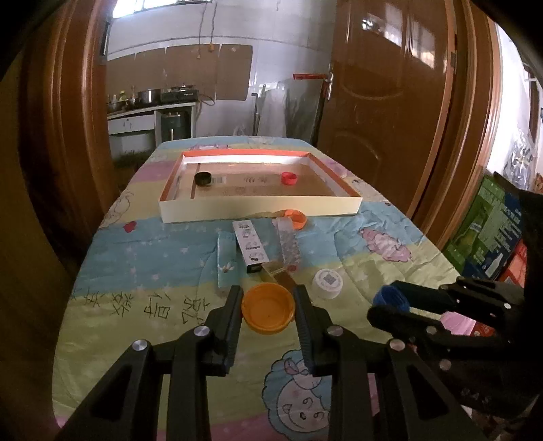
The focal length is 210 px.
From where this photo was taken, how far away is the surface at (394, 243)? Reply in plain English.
In camera coordinates, the surface at (394, 243) has a depth of 27.7 centimetres.
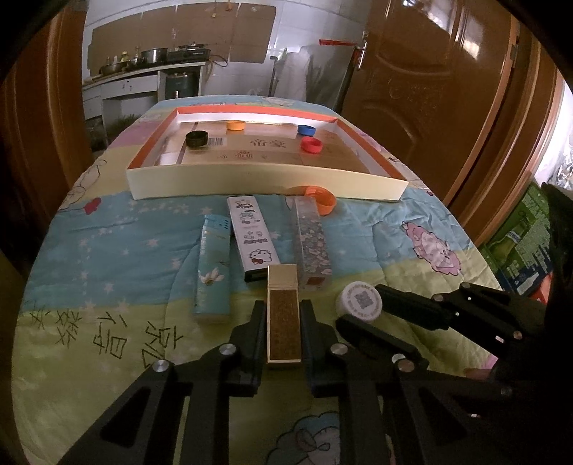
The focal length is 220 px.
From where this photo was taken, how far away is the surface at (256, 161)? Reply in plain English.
In camera coordinates, the surface at (256, 161) has a depth of 24.1 centimetres.
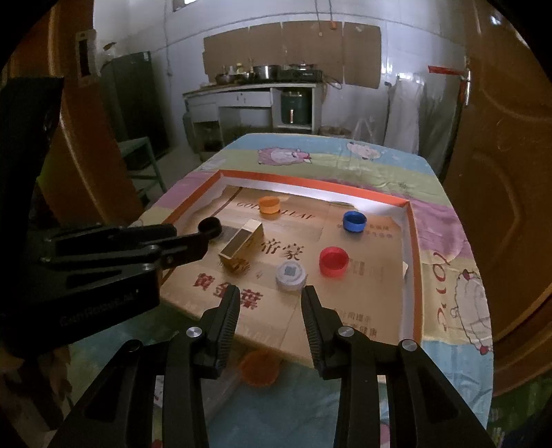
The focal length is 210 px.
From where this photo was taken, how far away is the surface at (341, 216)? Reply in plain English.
In camera coordinates, the surface at (341, 216) has a depth of 27.6 centimetres.
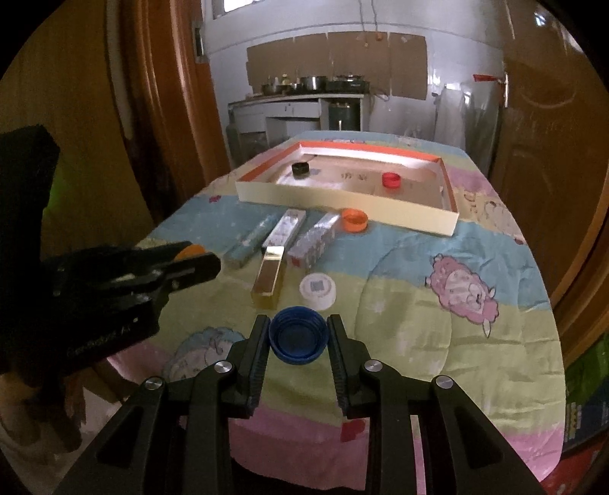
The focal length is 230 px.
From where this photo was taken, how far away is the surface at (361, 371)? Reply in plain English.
In camera coordinates, the surface at (361, 371) has a depth of 7.5 centimetres.
